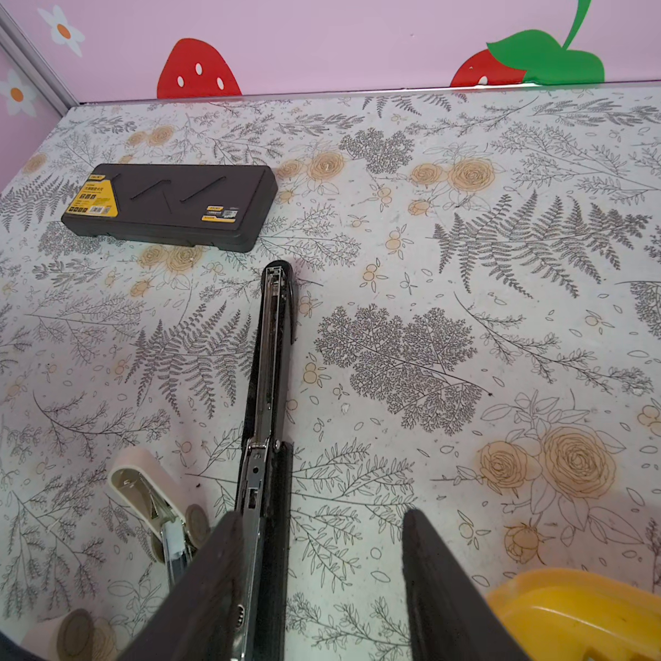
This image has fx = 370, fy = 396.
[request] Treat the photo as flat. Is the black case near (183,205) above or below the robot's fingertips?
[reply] Above.
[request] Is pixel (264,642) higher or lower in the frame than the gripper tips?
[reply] Lower.
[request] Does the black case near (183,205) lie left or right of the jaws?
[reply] Left.
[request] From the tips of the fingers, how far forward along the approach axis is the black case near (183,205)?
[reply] 33.4 centimetres.
